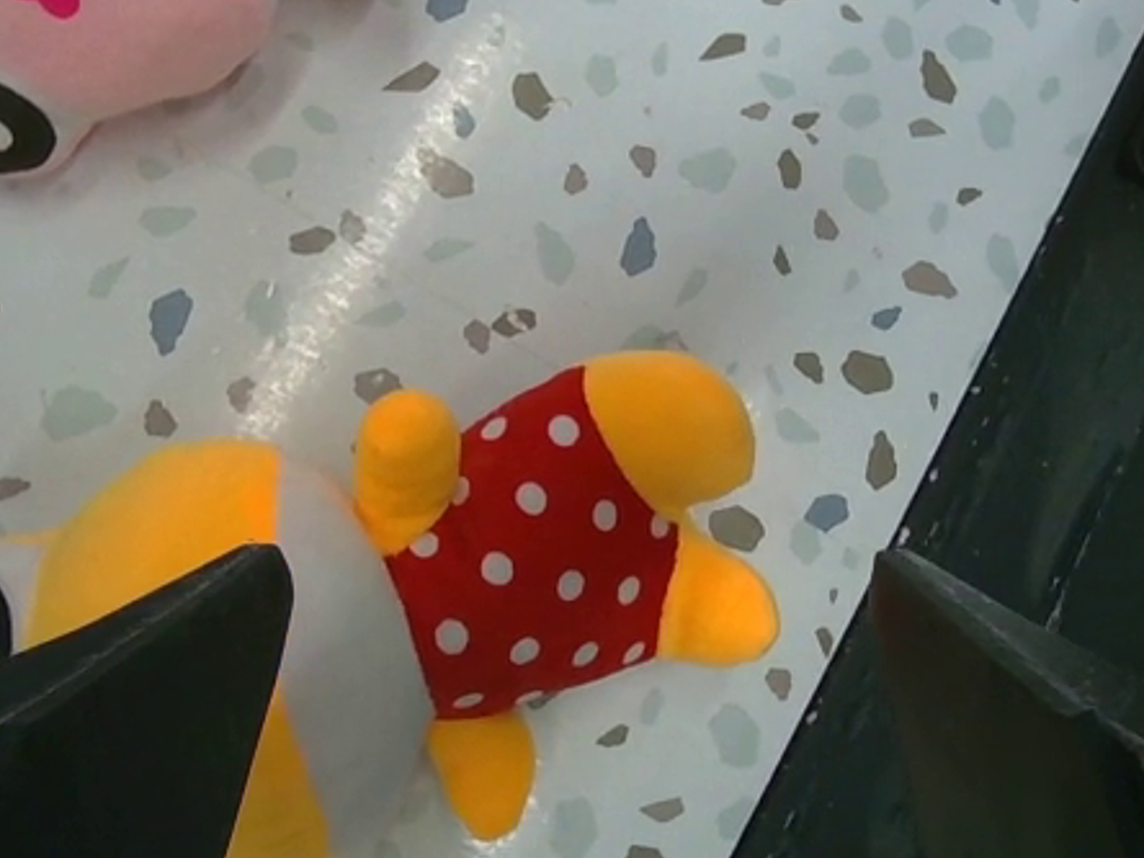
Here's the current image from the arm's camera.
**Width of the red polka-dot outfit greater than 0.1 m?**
no

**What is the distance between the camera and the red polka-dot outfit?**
0.246 m

